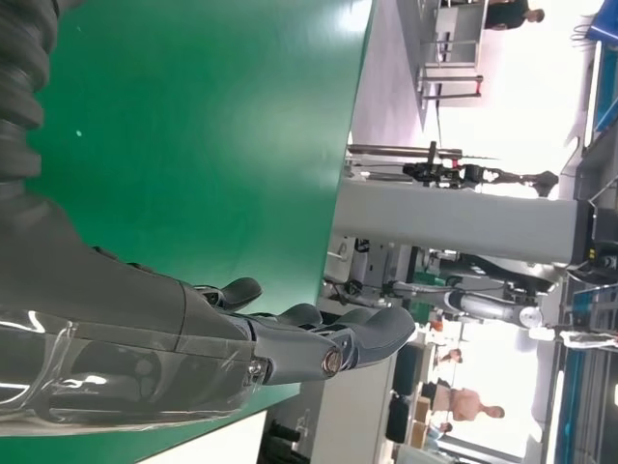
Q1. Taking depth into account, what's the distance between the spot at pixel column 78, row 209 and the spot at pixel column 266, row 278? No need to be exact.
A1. Roughly 363 millimeters

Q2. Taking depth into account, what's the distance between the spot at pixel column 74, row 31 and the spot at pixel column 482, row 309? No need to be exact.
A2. Roughly 1549 millimeters

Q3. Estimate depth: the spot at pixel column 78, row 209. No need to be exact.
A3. Roughly 323 millimeters

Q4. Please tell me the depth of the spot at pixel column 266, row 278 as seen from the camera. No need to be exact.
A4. Roughly 655 millimeters

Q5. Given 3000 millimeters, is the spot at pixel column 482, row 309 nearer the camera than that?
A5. Yes

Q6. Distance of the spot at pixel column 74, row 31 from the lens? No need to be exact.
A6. Roughly 300 millimeters

